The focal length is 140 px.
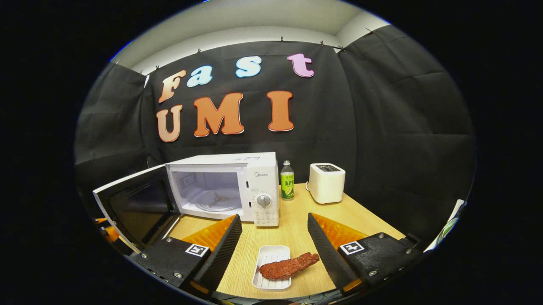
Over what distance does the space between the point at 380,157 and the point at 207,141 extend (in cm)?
111.8

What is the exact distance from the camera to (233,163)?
38.8 cm

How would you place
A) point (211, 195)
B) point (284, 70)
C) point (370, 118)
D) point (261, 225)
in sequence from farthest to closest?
point (284, 70)
point (370, 118)
point (211, 195)
point (261, 225)

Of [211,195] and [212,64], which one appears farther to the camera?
[212,64]

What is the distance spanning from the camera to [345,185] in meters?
0.864

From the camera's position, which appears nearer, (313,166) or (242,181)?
(242,181)

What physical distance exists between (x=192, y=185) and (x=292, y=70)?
1.028 metres

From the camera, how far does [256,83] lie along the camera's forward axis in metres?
0.774

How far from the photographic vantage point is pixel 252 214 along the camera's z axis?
40.9 centimetres

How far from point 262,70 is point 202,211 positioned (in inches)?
39.33

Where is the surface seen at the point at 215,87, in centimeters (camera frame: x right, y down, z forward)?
(-39.5, -53.6, 76.2)

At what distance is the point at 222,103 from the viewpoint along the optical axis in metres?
0.782

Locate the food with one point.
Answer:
(288,267)

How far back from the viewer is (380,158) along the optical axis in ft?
2.068

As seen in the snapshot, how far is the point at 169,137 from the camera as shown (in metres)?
0.771

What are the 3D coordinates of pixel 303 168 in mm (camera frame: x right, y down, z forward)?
(204, 94, 868)

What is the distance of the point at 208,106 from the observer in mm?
775

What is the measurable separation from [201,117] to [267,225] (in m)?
0.819
